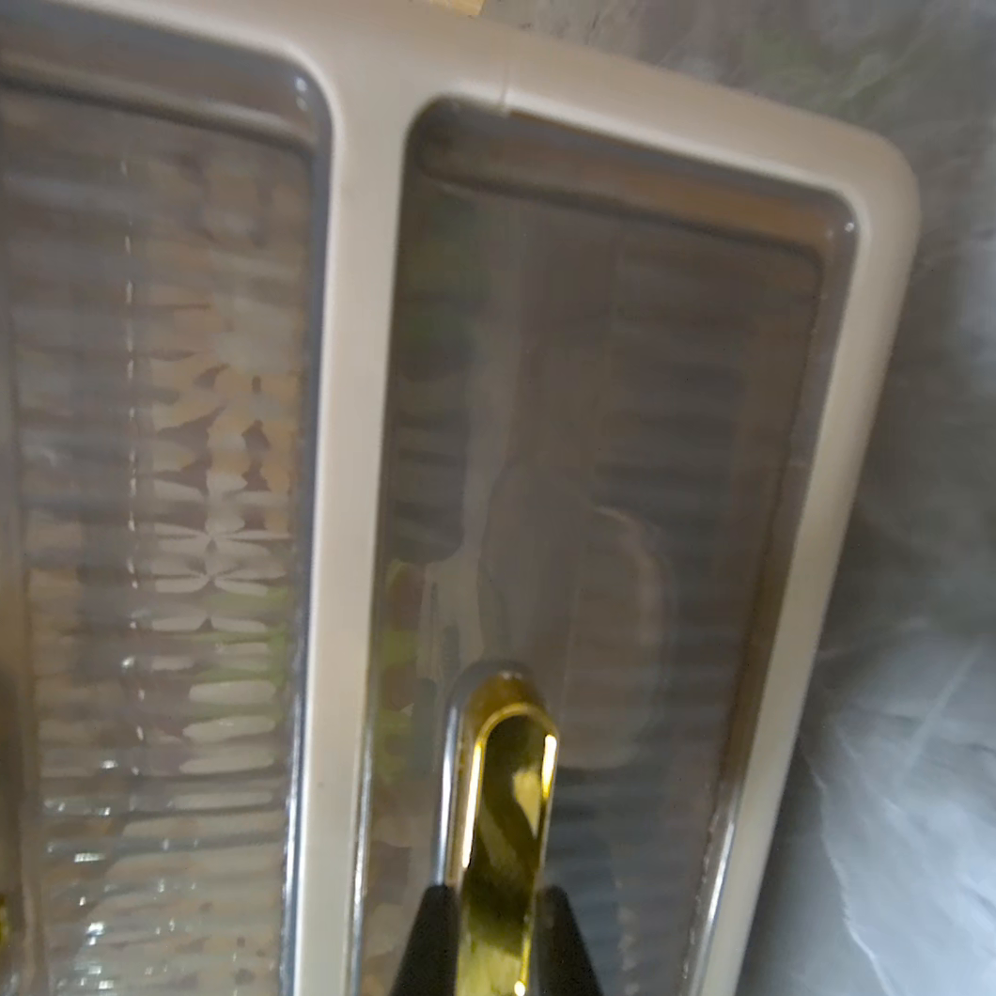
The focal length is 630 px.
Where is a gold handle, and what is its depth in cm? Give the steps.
Pixel: (492, 890)
Edges: (450, 845), (544, 850)
Size in the image = sqrt((544 - 450)**2 + (850 - 845)**2) = 94 px
Physical size ~ 1.4 cm
Distance = focal length * physical size / size in the image = 630 * 1.4 / 94 = 9.4 cm
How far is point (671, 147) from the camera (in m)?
0.080
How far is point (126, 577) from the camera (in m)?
0.084
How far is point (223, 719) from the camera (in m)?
0.091
